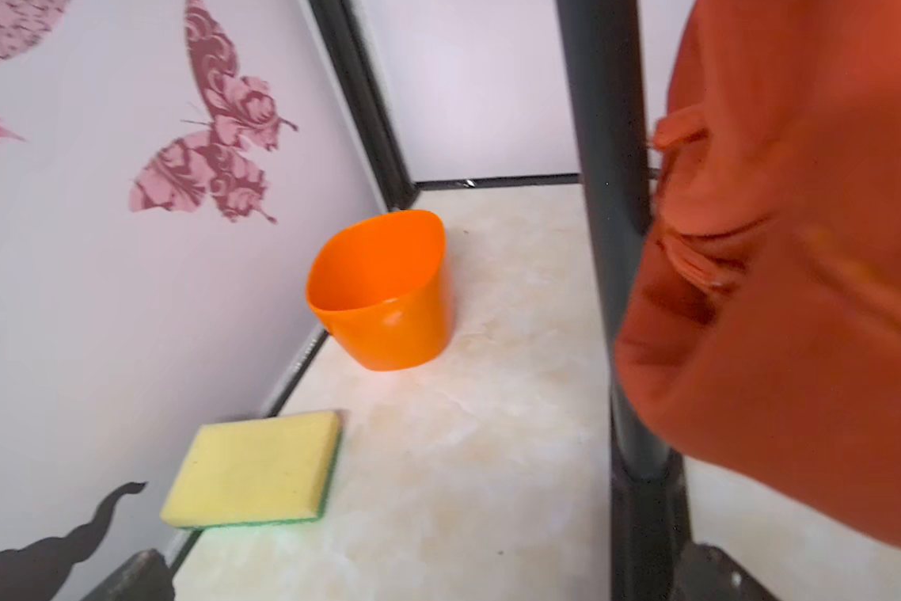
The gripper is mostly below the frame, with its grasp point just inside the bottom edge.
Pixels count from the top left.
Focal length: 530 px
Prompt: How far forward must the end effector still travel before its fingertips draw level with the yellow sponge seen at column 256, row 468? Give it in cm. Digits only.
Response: 20.6

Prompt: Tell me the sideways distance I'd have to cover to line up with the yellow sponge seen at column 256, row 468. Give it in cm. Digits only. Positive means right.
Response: -10.9

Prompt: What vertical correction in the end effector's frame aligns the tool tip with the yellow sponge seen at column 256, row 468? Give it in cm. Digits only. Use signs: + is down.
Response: 17.9

